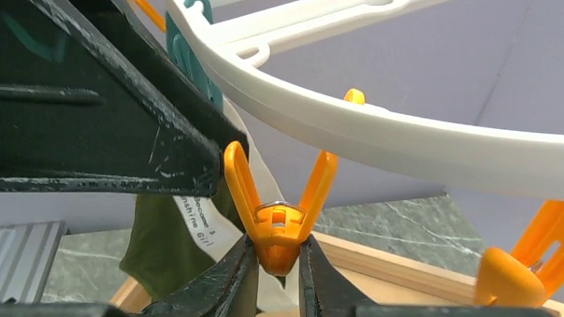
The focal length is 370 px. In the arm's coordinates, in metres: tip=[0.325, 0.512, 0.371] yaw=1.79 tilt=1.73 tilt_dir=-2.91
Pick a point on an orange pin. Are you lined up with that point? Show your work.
Orange pin: pixel (280, 226)
Spot straight below the gripper: (278, 241)
Error right in the picture ~ 0.000 m
Error up in the picture ~ -0.012 m (as if seen from straight overhead; perspective puts the point's pixel above the landing spot)
Picture right, in the arm's axes = (cos(yaw), sin(yaw)) = (cos(1.79), sin(1.79)) = (-0.217, 0.976)
Picture up, in the arm's axes = (-sin(yaw), cos(yaw)) = (-0.976, -0.217)
Move = error right * picture right + error up * picture up = 0.000 * (-0.217, 0.976) + (-0.012) * (-0.976, -0.217) = (0.012, 0.003) m
New position = tip + move = (0.325, 0.512) + (0.012, 0.003) = (0.337, 0.515) m
Length of the move = sqrt(0.012**2 + 0.003**2) = 0.012 m
Lined up (within 0.02 m)? 0.012 < 0.02, so yes
